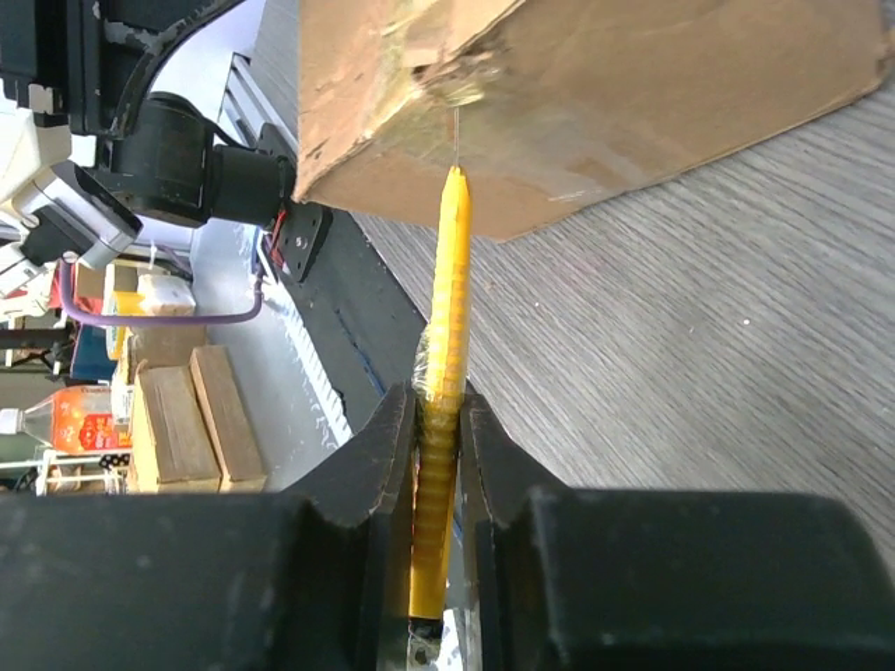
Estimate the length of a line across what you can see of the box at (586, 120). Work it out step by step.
Actual span ≈ 17.6 cm
Edges: (299, 120), (806, 120)
Apparent span = 806 - 299 = 507 px
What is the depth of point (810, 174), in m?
0.164
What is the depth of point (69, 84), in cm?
20.5
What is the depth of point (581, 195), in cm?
21.3
